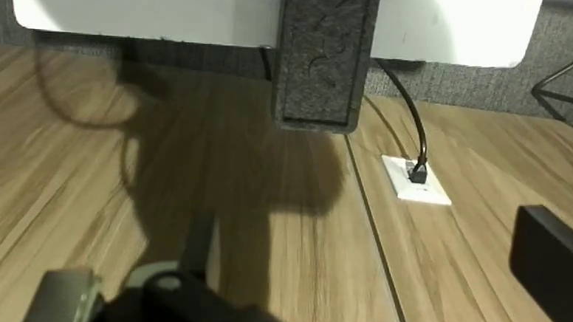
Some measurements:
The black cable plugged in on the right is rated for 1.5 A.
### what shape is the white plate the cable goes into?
Roughly rectangular, with four corners

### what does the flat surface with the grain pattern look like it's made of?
It looks like wood or a wood-effect laminate.

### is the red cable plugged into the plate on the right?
There's a cable plugged in there, but it's black, not red.

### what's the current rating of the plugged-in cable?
It's rated for 1.5 A.

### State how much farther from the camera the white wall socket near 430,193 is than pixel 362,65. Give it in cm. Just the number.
58.1

